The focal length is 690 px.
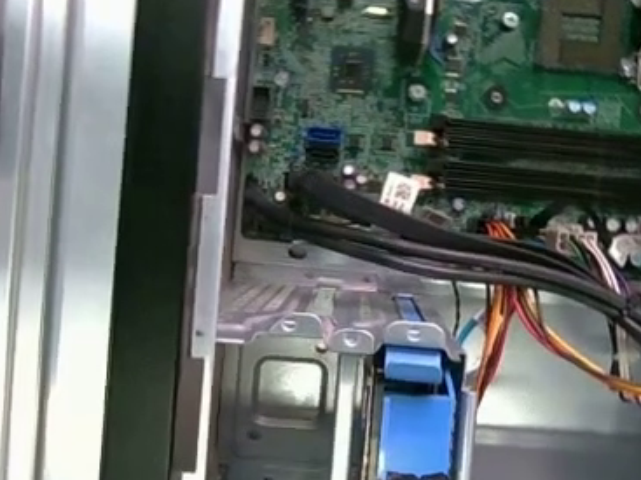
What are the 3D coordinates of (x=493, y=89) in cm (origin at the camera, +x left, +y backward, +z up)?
(-8.5, -33.3, 7.4)

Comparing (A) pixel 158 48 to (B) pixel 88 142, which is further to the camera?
(B) pixel 88 142

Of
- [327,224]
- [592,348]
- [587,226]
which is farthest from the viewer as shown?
[592,348]

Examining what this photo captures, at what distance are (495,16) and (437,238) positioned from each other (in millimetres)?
133

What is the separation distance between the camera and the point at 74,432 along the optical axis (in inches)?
14.65

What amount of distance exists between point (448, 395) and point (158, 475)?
84 mm

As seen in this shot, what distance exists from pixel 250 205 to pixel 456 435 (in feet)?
0.496

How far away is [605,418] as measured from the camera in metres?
0.354

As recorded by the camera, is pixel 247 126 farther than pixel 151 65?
Yes

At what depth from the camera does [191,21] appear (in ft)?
0.599

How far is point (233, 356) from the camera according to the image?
360 mm

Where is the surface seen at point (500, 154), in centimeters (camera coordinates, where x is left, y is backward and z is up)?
(-8.7, -32.8, 4.1)

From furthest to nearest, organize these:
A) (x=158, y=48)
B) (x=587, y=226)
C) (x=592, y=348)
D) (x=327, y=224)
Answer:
(x=592, y=348), (x=587, y=226), (x=327, y=224), (x=158, y=48)

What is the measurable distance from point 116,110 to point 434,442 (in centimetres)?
24.7

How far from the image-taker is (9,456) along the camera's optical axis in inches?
14.75

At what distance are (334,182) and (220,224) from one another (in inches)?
3.67

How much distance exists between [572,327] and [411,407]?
7.32 inches

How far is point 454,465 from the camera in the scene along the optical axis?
0.211 metres

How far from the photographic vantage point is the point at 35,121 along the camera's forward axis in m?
0.365

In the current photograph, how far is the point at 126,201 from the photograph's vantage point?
0.186 metres

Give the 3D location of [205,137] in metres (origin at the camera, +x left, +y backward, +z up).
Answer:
(0.030, -0.188, 0.028)

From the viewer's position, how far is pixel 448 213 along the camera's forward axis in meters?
0.333

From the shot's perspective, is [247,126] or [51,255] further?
[51,255]
